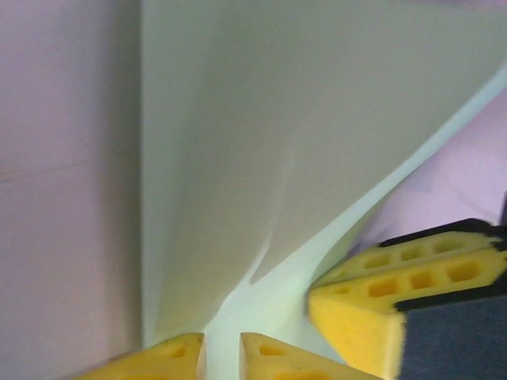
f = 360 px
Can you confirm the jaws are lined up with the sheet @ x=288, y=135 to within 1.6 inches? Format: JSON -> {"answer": false}
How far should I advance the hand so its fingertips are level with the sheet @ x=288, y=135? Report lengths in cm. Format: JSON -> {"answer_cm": 3.8}
